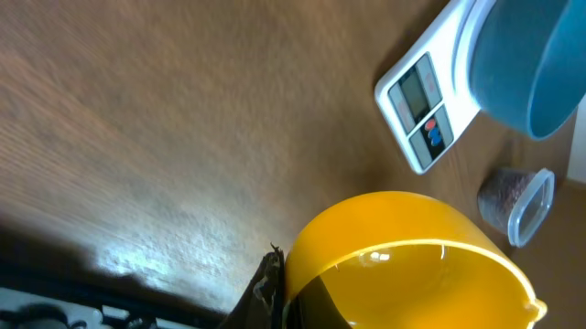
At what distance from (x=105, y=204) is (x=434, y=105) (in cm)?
31.4

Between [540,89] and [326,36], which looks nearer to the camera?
[326,36]

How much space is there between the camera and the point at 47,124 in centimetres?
15.8

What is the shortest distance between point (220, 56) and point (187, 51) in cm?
2.1

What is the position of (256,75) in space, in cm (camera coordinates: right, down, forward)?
(-2.7, -6.5, 21.4)

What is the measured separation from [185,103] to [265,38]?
72mm

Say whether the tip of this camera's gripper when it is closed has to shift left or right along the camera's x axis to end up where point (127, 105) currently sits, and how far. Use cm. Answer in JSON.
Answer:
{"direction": "left", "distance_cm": 9.8}

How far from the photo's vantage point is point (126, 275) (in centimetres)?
21.6

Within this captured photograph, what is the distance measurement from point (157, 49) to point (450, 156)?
397 millimetres

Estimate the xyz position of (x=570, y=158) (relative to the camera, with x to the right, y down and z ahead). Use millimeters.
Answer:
(782, -19, 830)

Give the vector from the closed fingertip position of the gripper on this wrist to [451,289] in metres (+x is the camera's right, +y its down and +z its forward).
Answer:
(0.061, 0.013, 0.017)

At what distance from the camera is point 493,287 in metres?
0.099

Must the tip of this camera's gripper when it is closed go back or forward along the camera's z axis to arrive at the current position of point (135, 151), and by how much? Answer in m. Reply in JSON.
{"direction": "forward", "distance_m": 0.092}

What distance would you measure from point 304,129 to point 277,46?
73mm

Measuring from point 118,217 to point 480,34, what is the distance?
1.119ft

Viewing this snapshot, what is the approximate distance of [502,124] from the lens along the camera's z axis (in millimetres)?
488

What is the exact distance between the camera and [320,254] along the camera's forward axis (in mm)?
78

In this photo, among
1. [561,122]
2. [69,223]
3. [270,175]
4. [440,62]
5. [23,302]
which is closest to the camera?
[23,302]

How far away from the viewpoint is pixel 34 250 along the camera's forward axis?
177 millimetres

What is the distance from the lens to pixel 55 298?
0.168 meters

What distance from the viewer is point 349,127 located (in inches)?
11.31

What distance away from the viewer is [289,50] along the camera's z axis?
221mm

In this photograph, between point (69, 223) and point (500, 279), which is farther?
point (69, 223)

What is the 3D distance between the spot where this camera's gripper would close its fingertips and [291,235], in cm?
20.7

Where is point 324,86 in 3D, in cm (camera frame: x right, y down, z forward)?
(2.6, -6.7, 25.2)

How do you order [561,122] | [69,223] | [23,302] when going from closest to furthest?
[23,302]
[69,223]
[561,122]

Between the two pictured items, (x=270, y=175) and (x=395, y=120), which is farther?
(x=395, y=120)
